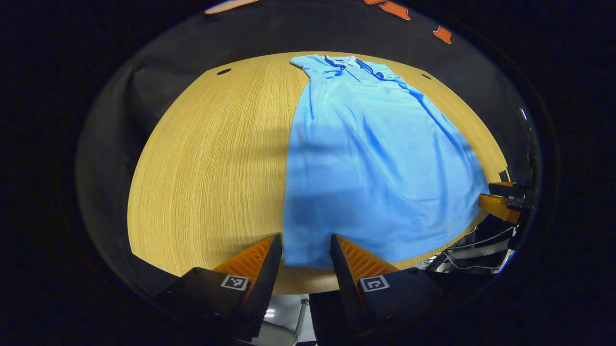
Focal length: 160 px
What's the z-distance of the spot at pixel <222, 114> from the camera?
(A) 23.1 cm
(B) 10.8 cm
(A)
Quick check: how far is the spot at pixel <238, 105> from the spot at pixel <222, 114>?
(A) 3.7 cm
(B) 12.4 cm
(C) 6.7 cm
(A)
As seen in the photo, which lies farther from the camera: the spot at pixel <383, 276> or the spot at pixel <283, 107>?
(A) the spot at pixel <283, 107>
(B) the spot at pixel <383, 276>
(A)
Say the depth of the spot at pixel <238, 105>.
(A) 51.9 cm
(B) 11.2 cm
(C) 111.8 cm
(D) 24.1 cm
(D)
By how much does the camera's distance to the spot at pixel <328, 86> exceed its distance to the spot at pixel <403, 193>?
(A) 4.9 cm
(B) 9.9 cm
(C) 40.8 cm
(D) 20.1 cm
(B)
